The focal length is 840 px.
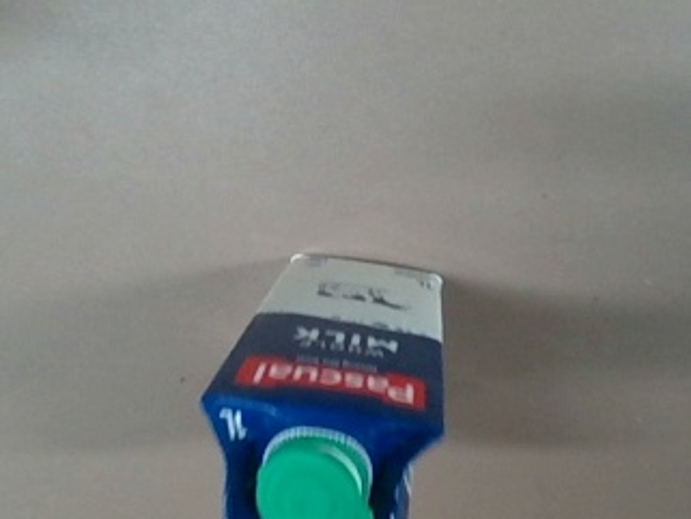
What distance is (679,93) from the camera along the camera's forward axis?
39.2 centimetres

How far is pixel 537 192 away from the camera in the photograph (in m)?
0.41

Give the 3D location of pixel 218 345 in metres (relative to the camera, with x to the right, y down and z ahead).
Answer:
(-0.066, 0.046, 0.436)

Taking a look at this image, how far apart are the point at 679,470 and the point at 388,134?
23.4cm

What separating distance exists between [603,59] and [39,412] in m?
0.34

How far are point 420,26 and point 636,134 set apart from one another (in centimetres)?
11.3

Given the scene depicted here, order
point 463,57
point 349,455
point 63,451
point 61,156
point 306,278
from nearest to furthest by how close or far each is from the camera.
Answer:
1. point 349,455
2. point 306,278
3. point 463,57
4. point 61,156
5. point 63,451

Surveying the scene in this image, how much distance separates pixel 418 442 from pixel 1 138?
29.0 centimetres

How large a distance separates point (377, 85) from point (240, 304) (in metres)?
0.13

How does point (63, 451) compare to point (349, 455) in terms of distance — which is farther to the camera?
point (63, 451)

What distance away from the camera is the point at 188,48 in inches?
16.05

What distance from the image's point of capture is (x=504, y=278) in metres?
0.42

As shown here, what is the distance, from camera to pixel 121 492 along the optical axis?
18.04 inches

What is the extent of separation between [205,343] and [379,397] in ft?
0.68

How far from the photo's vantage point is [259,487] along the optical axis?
22.8cm

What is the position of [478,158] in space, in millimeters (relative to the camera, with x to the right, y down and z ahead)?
(64, -48, 406)

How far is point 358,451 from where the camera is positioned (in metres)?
0.23

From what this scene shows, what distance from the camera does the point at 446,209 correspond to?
413 millimetres

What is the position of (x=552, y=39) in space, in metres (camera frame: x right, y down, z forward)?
(0.095, -0.100, 0.393)

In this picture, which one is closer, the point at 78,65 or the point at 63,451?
the point at 78,65

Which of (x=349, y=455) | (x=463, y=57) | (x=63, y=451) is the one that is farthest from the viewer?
(x=63, y=451)

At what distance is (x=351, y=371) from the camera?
26.3 cm
